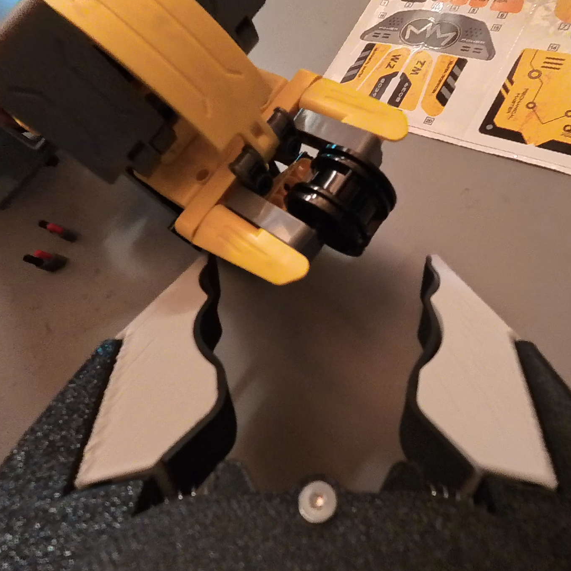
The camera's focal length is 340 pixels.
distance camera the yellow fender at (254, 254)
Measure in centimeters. 9.8 centimeters
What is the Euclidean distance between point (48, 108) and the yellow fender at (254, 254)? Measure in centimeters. 5.7 centimeters
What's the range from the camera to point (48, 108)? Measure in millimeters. 86 millimeters
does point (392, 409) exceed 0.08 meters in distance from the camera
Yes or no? yes
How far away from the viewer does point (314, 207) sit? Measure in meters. 0.097 meters
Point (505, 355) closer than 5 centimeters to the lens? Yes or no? no
